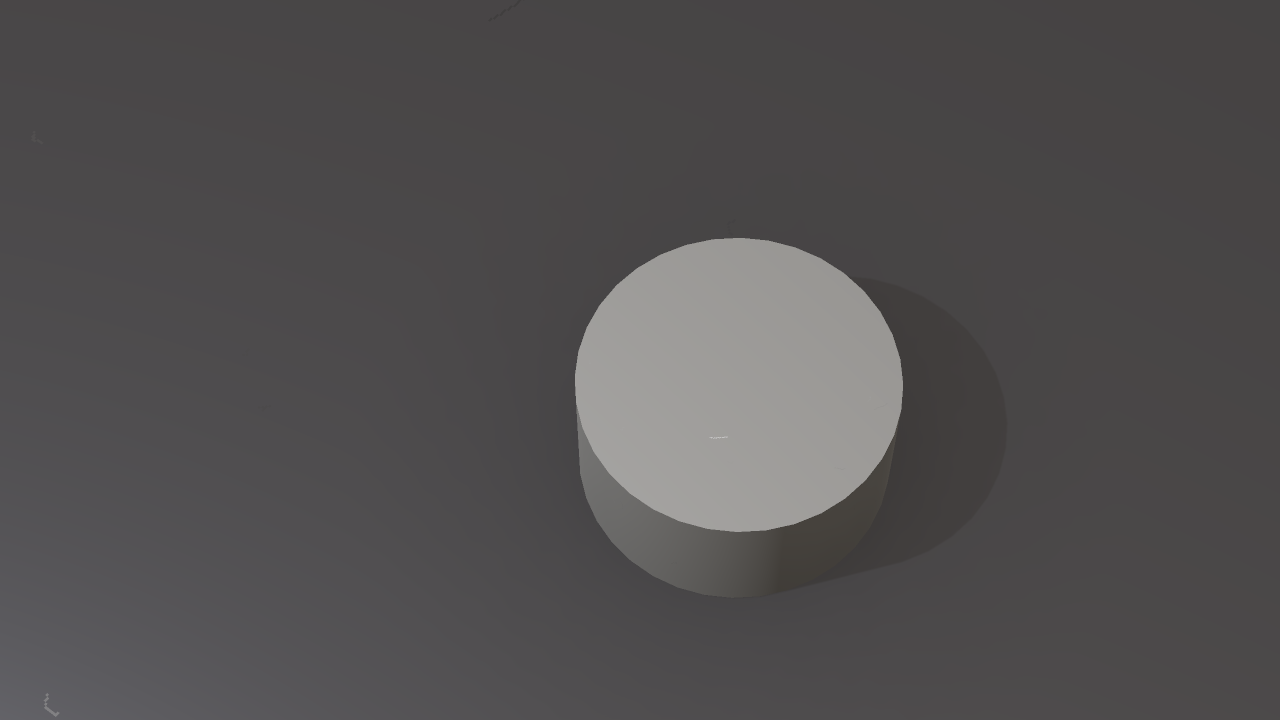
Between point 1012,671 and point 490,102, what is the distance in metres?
0.140

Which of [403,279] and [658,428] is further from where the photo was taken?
[403,279]

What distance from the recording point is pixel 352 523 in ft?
1.487

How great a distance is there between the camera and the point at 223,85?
493 mm

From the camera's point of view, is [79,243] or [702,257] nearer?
[702,257]

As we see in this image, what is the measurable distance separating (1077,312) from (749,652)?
3.36 inches

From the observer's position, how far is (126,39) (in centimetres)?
49.7

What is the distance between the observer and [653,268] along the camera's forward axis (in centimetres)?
44.3

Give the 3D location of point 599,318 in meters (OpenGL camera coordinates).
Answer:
(-0.007, 0.007, -0.439)

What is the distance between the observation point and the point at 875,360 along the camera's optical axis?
1.429 ft

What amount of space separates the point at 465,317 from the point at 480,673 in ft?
0.215

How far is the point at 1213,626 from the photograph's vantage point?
0.444m

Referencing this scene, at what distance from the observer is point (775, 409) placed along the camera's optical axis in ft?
1.417

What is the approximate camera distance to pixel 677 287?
0.442 m

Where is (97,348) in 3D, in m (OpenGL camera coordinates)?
(-0.094, 0.002, -0.468)

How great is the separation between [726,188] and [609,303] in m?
0.051

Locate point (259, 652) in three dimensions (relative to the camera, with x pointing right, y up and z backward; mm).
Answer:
(-62, -48, -443)

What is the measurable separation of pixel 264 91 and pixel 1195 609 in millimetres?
188

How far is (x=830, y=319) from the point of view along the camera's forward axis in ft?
1.441

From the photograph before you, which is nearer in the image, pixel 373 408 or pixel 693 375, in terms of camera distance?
pixel 693 375

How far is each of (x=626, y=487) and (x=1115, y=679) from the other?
8.7cm
